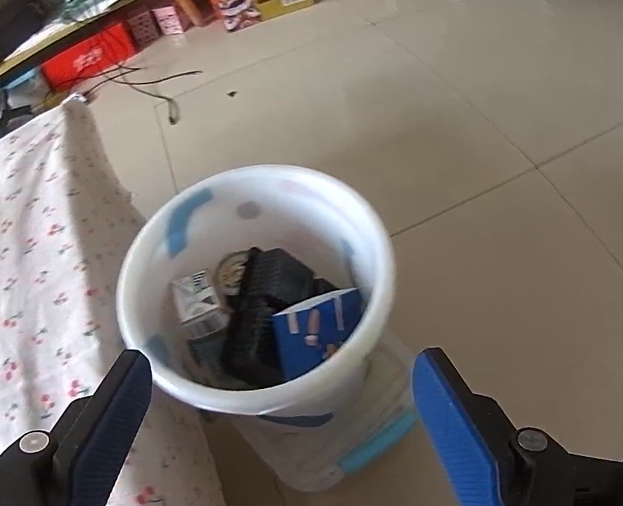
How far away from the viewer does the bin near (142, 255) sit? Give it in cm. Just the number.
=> 29.8
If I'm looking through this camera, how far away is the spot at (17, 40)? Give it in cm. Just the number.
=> 89.4
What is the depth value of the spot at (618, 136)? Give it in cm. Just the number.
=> 68.0
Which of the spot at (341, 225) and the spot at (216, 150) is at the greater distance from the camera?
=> spot at (216, 150)
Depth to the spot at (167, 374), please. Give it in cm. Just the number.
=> 23.8
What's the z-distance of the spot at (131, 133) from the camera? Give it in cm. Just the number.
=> 87.8
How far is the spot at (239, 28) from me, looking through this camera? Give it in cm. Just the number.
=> 106.1
